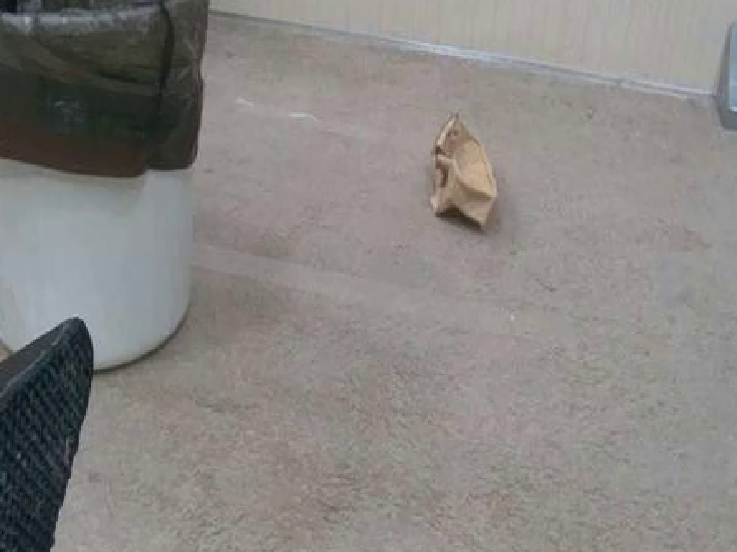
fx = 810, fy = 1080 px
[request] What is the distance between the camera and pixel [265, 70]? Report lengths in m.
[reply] 1.400
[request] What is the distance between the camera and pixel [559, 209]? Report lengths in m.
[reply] 1.090
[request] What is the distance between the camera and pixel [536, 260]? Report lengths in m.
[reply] 0.978
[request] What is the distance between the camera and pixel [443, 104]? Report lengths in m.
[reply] 1.346
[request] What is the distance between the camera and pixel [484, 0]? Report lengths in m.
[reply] 1.556
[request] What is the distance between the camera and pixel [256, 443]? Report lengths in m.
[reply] 0.665
